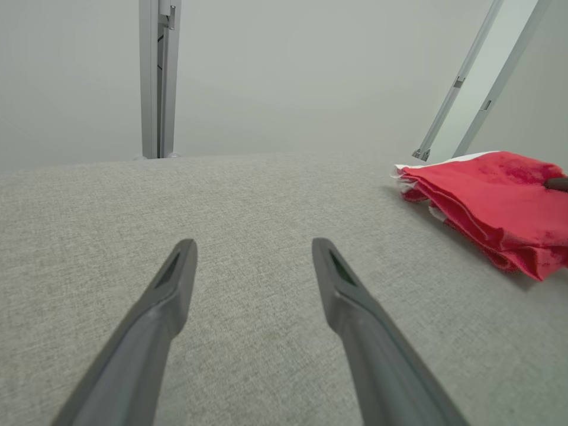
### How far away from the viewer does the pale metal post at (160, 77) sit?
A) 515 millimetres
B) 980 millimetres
A

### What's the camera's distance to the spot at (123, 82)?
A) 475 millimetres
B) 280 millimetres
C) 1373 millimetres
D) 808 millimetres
A

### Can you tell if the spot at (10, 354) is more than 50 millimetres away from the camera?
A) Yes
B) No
A

